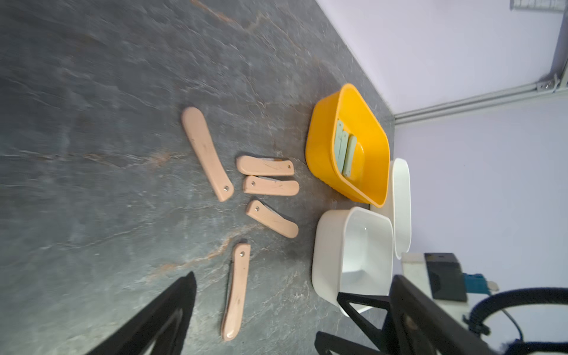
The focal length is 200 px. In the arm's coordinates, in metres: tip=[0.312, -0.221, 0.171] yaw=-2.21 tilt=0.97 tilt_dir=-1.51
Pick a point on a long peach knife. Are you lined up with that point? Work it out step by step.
Long peach knife: pixel (194, 122)
Going straight down, the gripper lands at: (172, 240)
Error right in the picture ≈ 0.012 m
Error up in the picture ≈ 0.111 m
Picture right, in the arm's axes = (cos(yaw), sin(yaw)) = (cos(-2.21), sin(-2.21)) = (-0.597, -0.803)
Picture up, in the arm's axes = (-sin(yaw), cos(yaw)) = (0.803, -0.597)
Move = error right * picture right + error up * picture up = 0.012 * (-0.597, -0.803) + 0.111 * (0.803, -0.597) = (0.082, -0.076) m
New position = tip + move = (0.312, -0.221) + (0.082, -0.076) = (0.394, -0.297) m
Length of the move = sqrt(0.082^2 + (-0.076)^2) = 0.112 m
Lined up (within 0.02 m)? 0.112 >= 0.02, so no
